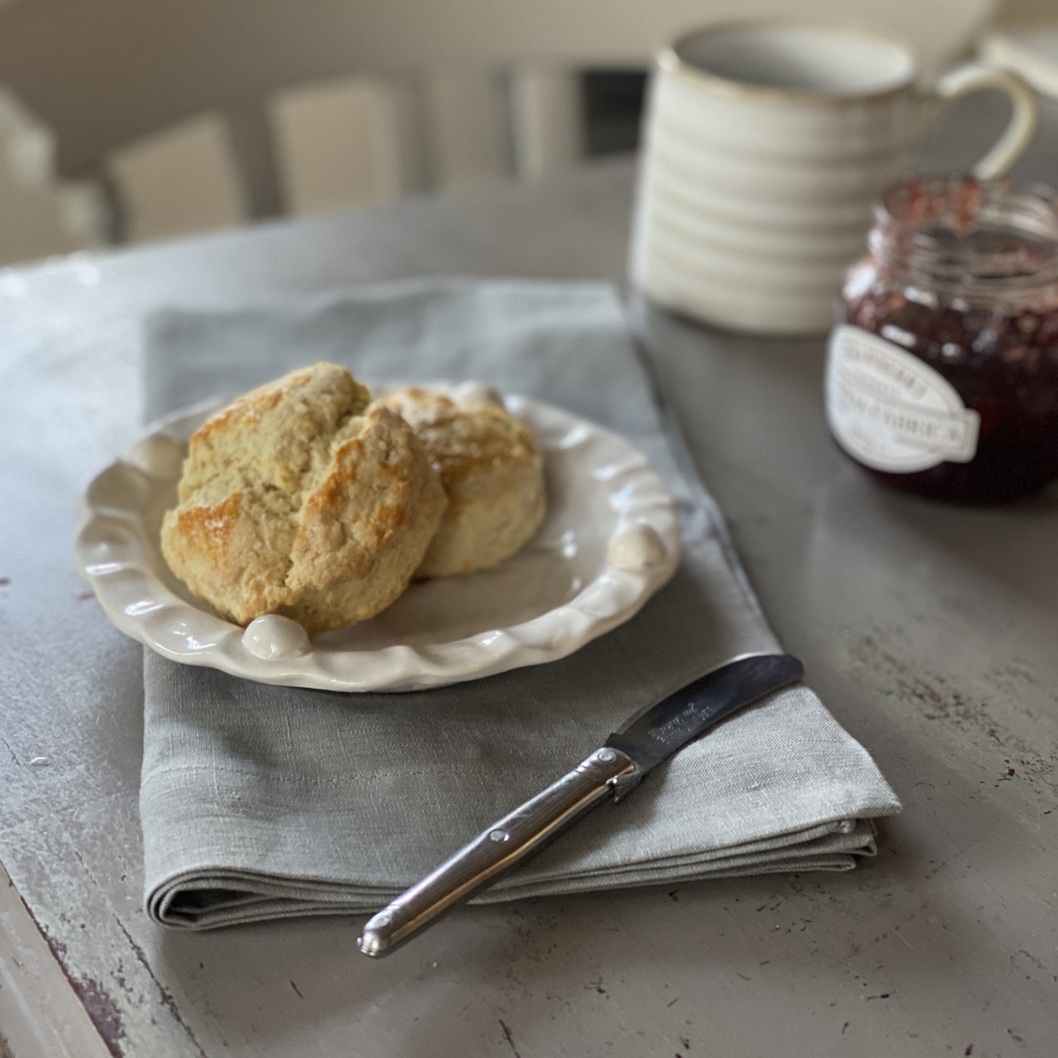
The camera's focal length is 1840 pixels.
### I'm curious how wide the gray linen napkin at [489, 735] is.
~23.3 cm

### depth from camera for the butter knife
~48.4 cm

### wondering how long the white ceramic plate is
~17.4 cm

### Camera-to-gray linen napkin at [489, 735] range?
~51.5 cm

